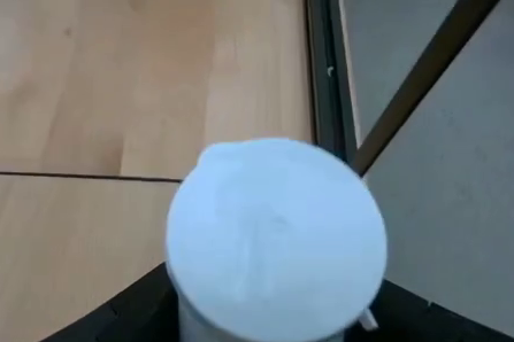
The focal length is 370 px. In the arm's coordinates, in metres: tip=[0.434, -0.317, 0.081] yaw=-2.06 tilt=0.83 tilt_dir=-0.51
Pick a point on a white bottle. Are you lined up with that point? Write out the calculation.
White bottle: pixel (275, 256)
Going straight down, the gripper lands at: (253, 270)
Offset right in the image ≈ 0.000 m
Offset up in the image ≈ -0.009 m (measured parallel to the ground, though from here the point appears above the landing spot)
Image right, in the arm's axes = (cos(yaw), sin(yaw)) = (cos(-2.06), sin(-2.06)) = (-0.470, -0.883)
Image up, in the arm's axes = (-sin(yaw), cos(yaw)) = (0.883, -0.470)
Move = offset right × image right + offset up × image up = 0.000 × (-0.470, -0.883) + (-0.009) × (0.883, -0.470) = (-0.008, 0.004) m
Goal = tip + move = (0.434, -0.317) + (-0.008, 0.004) = (0.426, -0.313) m
Length of the move = √((-0.008)² + 0.004²) = 0.009 m
Lined up (within 0.02 m)? 0.009 < 0.02, so yes
